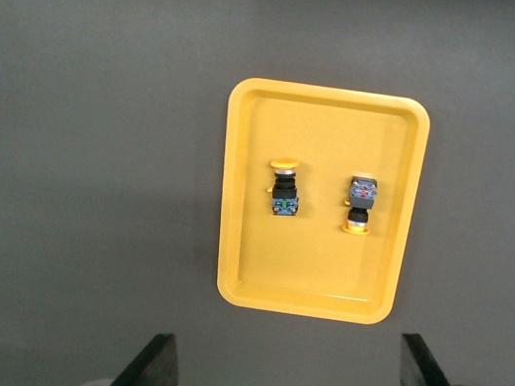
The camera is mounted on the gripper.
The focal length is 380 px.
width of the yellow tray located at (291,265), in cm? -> 26.2 centimeters
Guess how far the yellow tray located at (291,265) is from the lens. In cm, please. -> 58.7 centimeters
